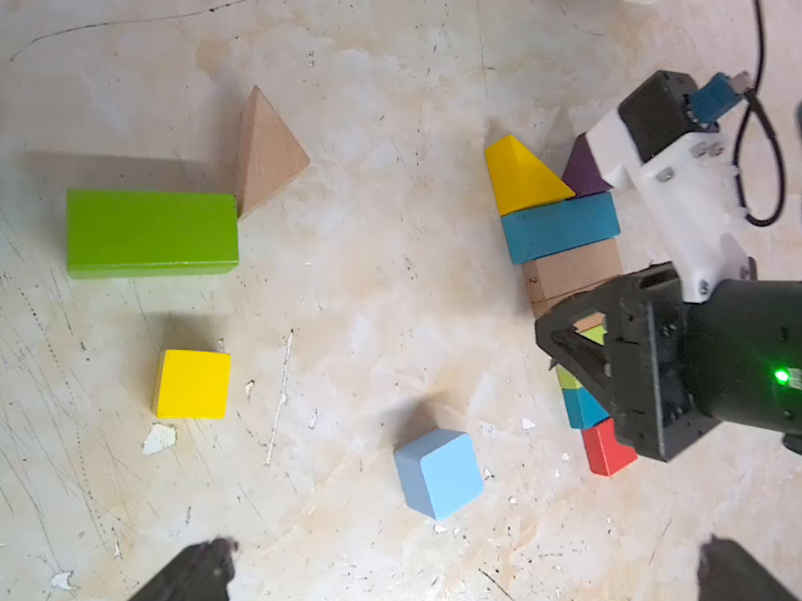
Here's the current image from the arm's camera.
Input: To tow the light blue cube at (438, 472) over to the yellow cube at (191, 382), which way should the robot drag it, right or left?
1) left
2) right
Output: 1
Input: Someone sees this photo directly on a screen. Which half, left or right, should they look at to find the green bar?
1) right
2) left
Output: 2
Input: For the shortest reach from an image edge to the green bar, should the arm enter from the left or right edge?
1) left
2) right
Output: 1
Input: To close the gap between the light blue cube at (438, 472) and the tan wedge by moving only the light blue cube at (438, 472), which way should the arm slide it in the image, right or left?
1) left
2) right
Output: 1
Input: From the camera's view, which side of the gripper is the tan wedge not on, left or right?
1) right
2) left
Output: 1
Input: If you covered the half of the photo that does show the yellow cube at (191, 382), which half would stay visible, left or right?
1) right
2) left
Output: 1
